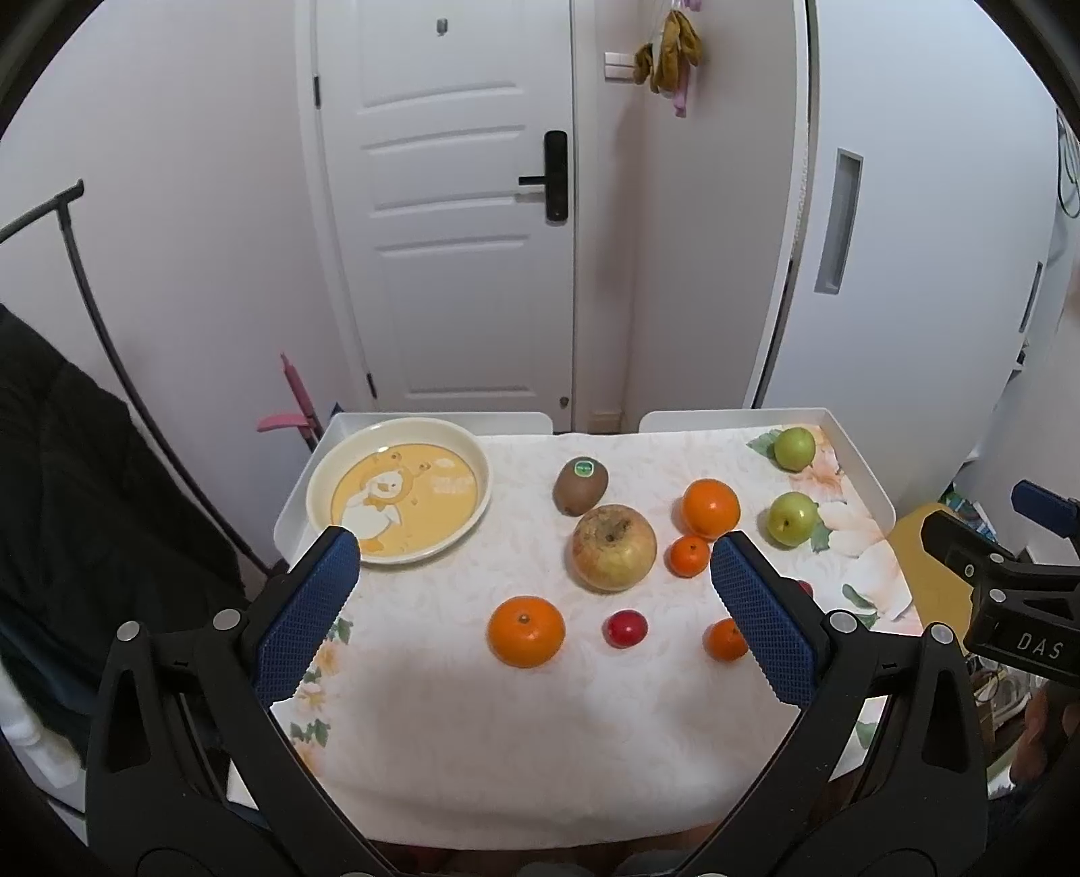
Not the length, the width: how wide is the kiwi? Tell me briefly. -> In reality, the kiwi is 1.8 inches wide.
Give the depth of the kiwi relative to the camera. Tell me briefly. -> In camera coordinates, the kiwi has a depth of 15.3 inches.
